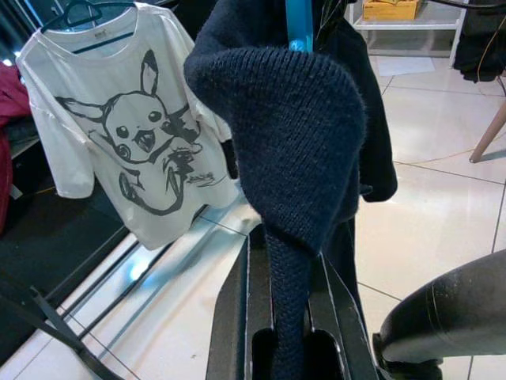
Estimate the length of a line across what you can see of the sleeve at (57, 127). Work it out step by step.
Actual size: about 8.2 cm
Endpoints: (39, 133), (74, 122)
Apparent size = sqrt((74 - 39)^2 + (133 - 122)^2) = 37 px
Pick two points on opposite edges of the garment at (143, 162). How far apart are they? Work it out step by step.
Actual size: about 59.6 cm
Endpoints: (100, 25), (169, 242)
Apparent size = sqrt((169 - 100)^2 + (242 - 25)^2) = 228 px
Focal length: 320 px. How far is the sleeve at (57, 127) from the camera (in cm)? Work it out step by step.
Depth = focal length * actual size / apparent size = 320 * 8.2 / 37 = 70.9 cm
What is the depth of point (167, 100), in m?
0.769
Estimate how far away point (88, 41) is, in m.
0.645
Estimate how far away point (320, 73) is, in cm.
6.7
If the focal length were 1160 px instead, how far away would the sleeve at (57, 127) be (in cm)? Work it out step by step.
Depth = focal length * actual size / apparent size = 1160 * 8.2 / 37 = 257.1 cm
